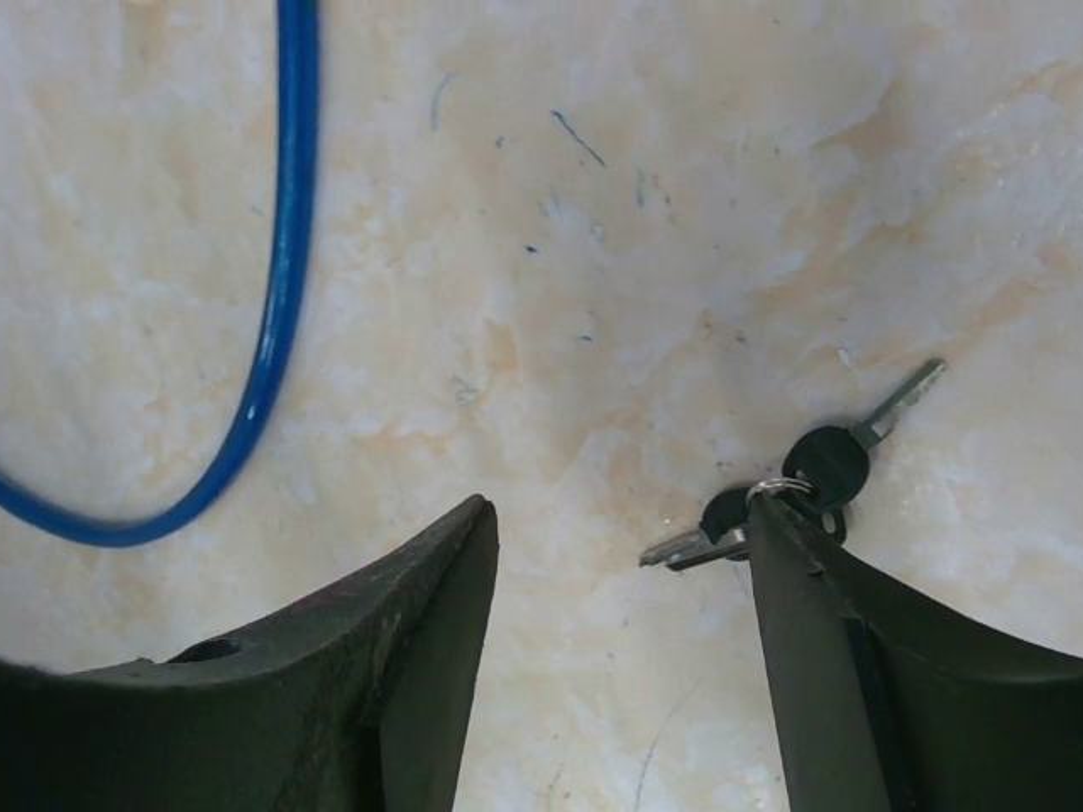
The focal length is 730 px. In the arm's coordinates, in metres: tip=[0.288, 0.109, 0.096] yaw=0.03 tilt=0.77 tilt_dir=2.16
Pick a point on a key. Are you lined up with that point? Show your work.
Key: at (826, 460)
Spot straight below the gripper: (756, 420)
Error right in the picture ≈ 0.024 m
Error up in the picture ≈ -0.007 m
Picture right, in the arm's axes = (cos(yaw), sin(yaw)) = (cos(0.03), sin(0.03)) = (1.000, 0.030)
Picture up, in the arm's axes = (-sin(yaw), cos(yaw)) = (-0.030, 1.000)
Move = error right · picture right + error up · picture up = 0.024 · (1.000, 0.030) + (-0.007) · (-0.030, 1.000) = (0.024, -0.006) m
New position = tip + move = (0.288, 0.109) + (0.024, -0.006) = (0.312, 0.103) m
Distance to move = √(0.024² + (-0.006)²) = 0.025 m
Lined up (within 0.02 m)? 0.025 ≥ 0.02, so no
